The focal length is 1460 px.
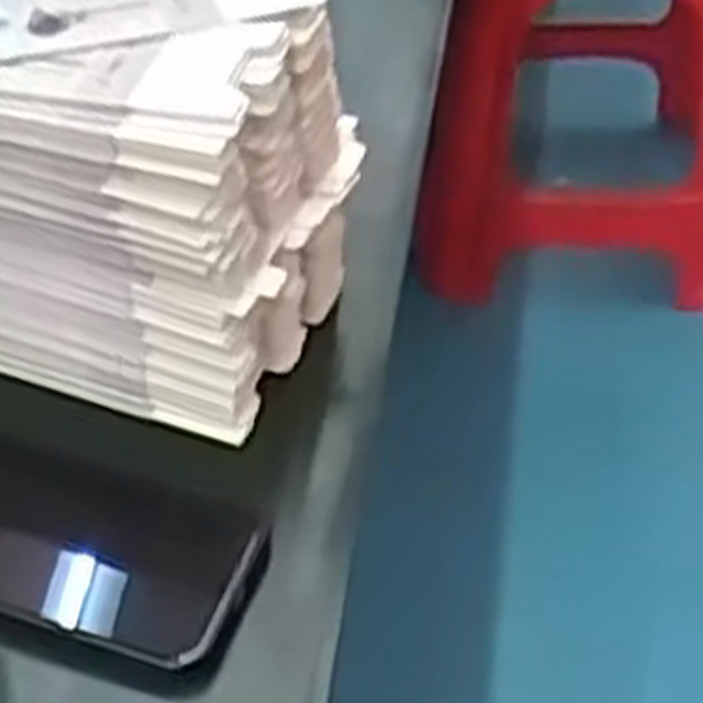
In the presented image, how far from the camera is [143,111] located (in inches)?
18.09

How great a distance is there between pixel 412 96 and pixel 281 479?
0.808ft

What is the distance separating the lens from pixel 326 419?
21.89 inches

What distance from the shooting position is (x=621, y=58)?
1.908 metres

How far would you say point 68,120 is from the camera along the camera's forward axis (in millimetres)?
464

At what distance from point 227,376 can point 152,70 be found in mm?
110

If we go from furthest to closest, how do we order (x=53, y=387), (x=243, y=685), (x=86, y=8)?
1. (x=53, y=387)
2. (x=86, y=8)
3. (x=243, y=685)

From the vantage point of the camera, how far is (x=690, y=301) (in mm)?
1763

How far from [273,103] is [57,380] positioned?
0.474ft

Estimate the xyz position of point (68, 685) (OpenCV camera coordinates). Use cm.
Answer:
(-9.0, 10.6, 45.3)

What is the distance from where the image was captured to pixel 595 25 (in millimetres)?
1842

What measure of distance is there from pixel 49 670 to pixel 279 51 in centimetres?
21.7

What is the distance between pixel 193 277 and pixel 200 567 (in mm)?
143

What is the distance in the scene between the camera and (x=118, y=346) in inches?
20.70

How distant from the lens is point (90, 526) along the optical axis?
591 millimetres

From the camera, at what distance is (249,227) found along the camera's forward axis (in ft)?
1.587

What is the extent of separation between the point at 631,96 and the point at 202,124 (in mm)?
1604

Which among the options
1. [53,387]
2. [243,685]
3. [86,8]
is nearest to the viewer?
[243,685]

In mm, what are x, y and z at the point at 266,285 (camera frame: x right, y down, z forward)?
(-29, -23, 500)

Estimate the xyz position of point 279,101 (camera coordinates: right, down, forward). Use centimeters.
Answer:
(-2.4, -8.4, 49.2)

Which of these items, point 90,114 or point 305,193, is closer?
point 90,114

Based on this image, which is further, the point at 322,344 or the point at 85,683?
the point at 322,344
